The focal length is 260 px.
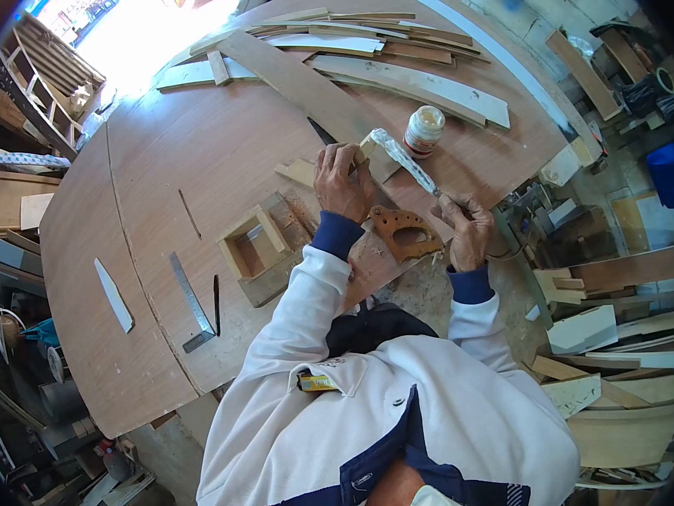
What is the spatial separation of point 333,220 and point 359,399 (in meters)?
0.23

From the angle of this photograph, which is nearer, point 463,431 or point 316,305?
point 463,431

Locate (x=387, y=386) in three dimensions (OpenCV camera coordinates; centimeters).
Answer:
(5.8, 15.2, 26.5)

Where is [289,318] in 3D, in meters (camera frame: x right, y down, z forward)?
(-0.065, 0.089, 0.344)

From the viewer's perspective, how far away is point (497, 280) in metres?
1.34

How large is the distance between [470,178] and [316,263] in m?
0.47

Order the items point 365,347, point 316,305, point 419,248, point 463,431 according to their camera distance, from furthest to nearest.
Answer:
point 419,248, point 365,347, point 316,305, point 463,431

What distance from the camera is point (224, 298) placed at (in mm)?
583

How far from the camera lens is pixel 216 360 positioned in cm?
56.4

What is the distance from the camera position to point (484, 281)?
33.8 cm

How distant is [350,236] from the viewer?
0.38m

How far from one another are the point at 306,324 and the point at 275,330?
4.7 cm

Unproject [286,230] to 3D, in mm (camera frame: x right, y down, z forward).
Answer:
(-107, -49, 546)

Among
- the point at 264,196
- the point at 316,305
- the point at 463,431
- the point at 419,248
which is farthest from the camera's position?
the point at 264,196

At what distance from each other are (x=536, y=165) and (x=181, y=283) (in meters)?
1.07

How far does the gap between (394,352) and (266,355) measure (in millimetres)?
174

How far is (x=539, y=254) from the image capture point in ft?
4.24

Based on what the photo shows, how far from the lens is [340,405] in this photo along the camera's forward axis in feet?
0.78

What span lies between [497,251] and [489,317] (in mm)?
1231

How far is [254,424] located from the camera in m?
0.21

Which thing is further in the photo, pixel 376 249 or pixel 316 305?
pixel 376 249

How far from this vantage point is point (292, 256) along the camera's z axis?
21.31 inches
